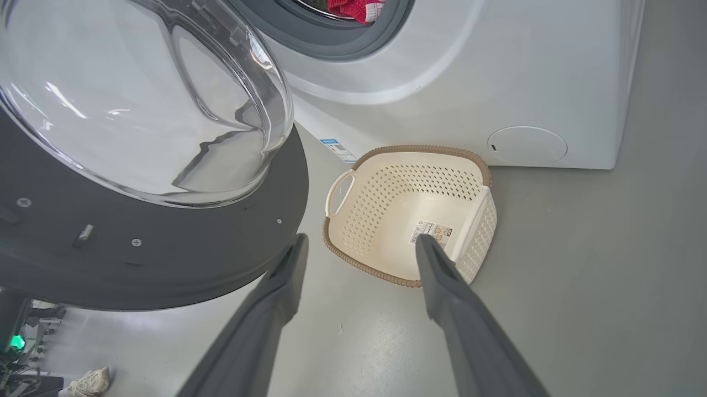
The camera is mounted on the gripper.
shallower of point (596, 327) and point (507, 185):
point (596, 327)
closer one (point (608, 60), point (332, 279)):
point (608, 60)
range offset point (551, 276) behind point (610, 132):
3.0 inches
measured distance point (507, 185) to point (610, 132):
7.2 inches
